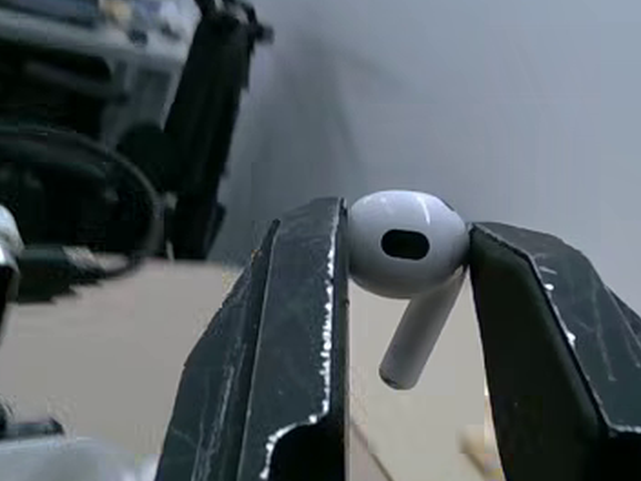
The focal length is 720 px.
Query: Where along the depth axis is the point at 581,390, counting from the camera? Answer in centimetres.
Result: roughly 6.2 cm
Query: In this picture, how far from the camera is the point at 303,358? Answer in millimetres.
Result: roughly 64 mm
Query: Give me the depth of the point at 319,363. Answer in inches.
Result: roughly 2.5 in
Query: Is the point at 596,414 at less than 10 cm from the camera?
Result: yes
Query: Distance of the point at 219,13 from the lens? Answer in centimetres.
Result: roughly 132.4 cm
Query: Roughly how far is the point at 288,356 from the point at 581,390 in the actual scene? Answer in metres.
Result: roughly 0.026 m
